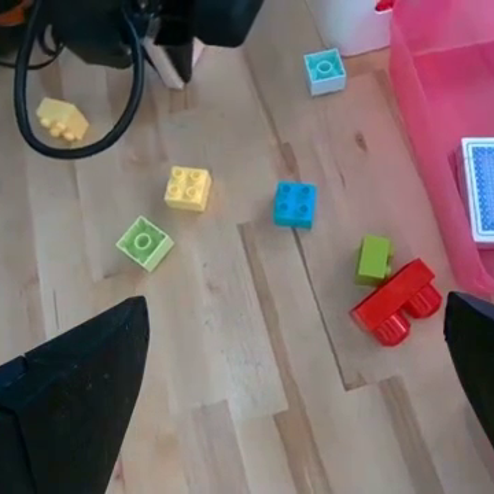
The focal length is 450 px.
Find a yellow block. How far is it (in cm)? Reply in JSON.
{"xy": [187, 196], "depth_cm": 37.6}
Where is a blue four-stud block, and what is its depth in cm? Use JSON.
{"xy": [297, 194], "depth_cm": 36.7}
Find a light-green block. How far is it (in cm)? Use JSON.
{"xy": [144, 242], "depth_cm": 37.1}
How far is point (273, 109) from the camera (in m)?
0.419
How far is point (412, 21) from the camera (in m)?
0.386
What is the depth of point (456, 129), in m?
0.396
